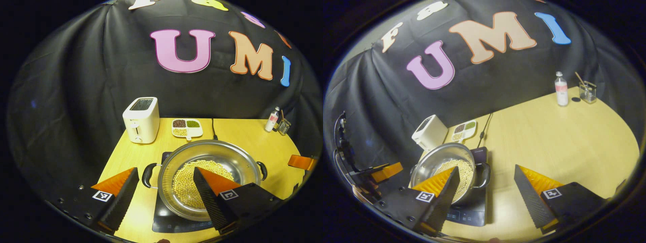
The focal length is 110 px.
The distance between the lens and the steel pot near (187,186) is twenty-three centimetres.
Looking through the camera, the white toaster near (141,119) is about thirty-eight centimetres away.
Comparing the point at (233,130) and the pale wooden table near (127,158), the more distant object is the point at (233,130).
